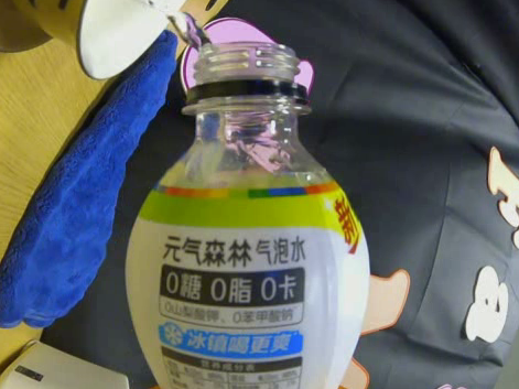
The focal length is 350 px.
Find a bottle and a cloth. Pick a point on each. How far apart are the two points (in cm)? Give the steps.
Bottle: pixel (248, 246), depth ~ 6.4 cm
Cloth: pixel (52, 260), depth ~ 29.2 cm
Difference in the image plane ~ 19.2 cm
Depth difference = 29.2 - 6.4 = 22.8 cm
Distance = sqrt(difference in the image plane**2 + depth difference**2) = sqrt(19.2**2 + 22.8**2) = 29.8 cm
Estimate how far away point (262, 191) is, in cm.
6.9
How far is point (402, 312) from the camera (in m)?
0.75
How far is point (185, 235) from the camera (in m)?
0.07
